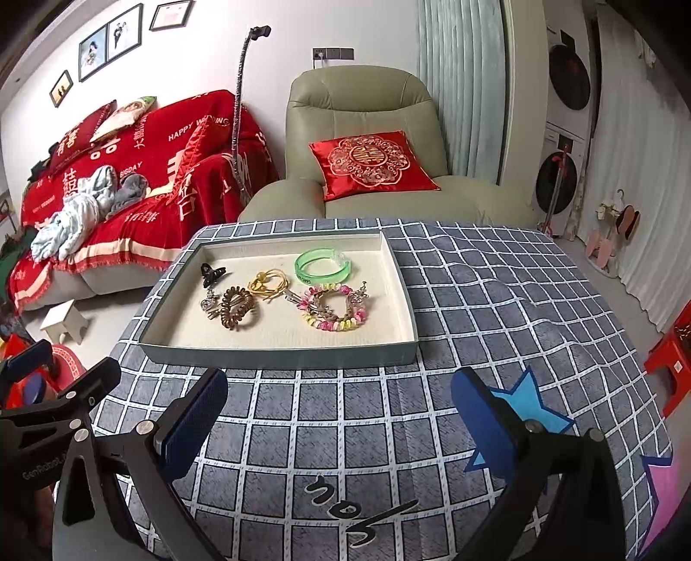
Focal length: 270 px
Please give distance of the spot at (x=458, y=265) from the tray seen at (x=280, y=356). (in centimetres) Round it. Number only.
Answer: 28
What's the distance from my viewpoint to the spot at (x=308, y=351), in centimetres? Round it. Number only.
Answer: 22
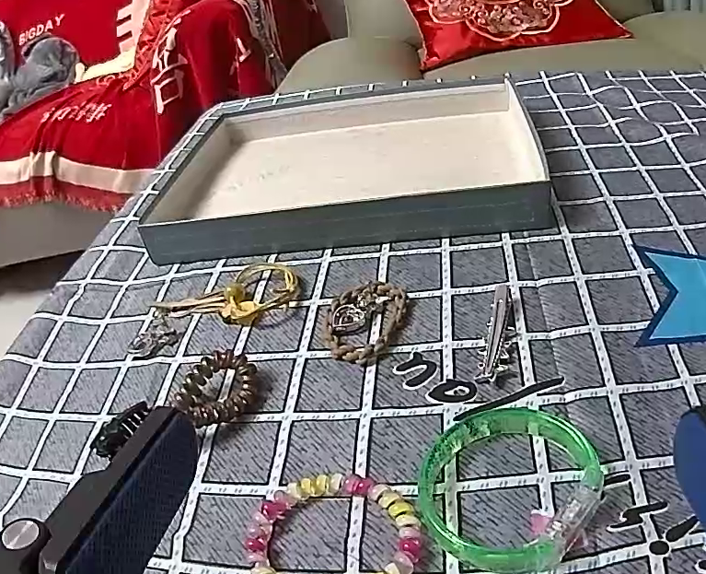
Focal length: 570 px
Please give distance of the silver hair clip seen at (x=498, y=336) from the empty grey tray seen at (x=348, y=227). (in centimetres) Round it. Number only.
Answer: 13
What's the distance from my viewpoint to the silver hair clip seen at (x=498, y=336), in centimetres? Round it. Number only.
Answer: 28
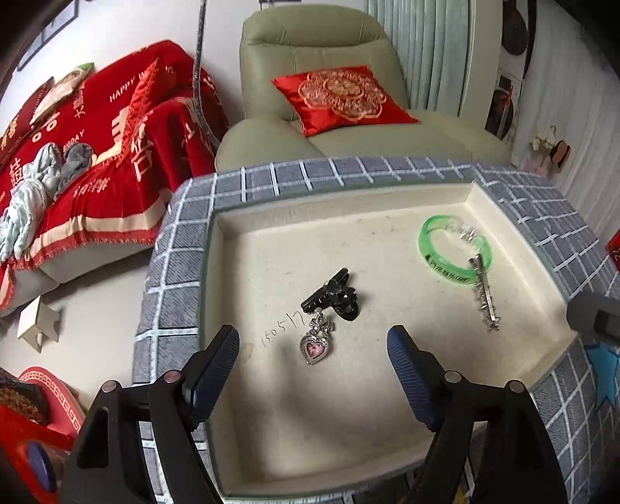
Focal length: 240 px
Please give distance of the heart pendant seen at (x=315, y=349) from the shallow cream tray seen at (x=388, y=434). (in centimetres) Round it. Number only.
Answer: 7
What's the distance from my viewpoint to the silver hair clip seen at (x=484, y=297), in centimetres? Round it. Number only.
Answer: 15
